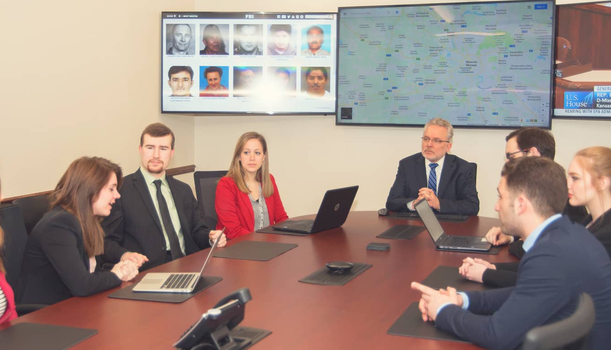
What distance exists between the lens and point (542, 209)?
2.13 metres

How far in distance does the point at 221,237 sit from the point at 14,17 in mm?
2361

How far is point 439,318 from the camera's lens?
79.5 inches

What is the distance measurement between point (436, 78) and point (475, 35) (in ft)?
1.52

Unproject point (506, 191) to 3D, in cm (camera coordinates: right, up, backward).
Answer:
(66, -5, -222)

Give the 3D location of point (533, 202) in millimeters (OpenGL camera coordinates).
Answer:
(720, -87, -2138)

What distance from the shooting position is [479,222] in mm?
4083

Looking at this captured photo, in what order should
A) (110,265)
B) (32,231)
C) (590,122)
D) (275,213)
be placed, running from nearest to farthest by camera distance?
(32,231)
(110,265)
(275,213)
(590,122)

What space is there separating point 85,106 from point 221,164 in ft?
5.71

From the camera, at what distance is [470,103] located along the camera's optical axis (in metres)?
5.61

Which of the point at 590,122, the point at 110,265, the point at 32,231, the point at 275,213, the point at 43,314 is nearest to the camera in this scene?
the point at 43,314

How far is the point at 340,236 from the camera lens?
141 inches

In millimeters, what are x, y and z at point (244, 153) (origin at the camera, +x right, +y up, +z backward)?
(-373, 133, -4004)

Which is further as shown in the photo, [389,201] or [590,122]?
[590,122]

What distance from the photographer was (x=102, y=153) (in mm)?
5268

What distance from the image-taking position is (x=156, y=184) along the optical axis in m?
3.56

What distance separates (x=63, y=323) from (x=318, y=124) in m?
4.34

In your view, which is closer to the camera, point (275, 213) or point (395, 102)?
point (275, 213)

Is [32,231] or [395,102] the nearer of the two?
[32,231]

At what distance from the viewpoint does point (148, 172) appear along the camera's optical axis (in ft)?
11.6

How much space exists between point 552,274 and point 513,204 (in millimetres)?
362

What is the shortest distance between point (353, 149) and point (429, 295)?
4.05 m

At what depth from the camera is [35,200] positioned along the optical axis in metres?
3.48
